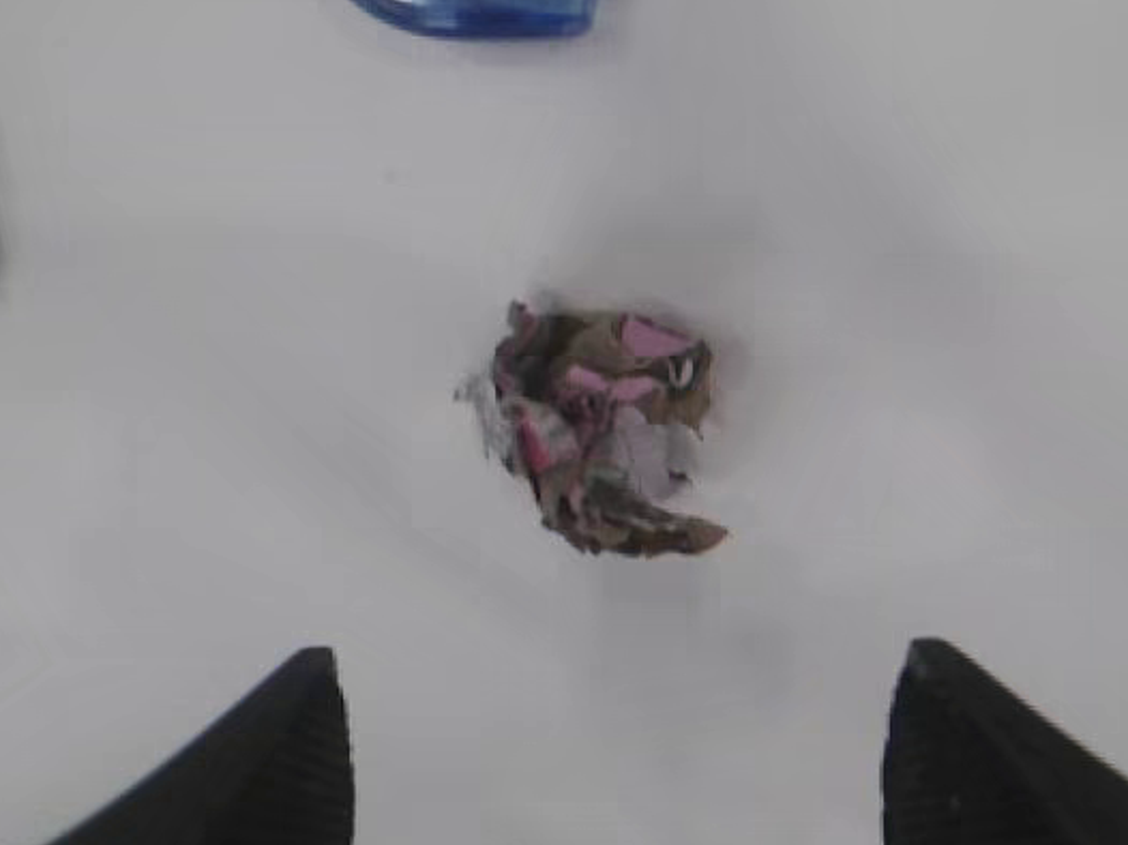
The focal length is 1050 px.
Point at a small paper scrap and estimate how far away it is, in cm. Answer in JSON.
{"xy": [582, 397], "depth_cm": 16.2}
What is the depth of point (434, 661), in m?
0.204
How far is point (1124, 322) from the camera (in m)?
0.172
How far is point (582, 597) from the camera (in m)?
0.197
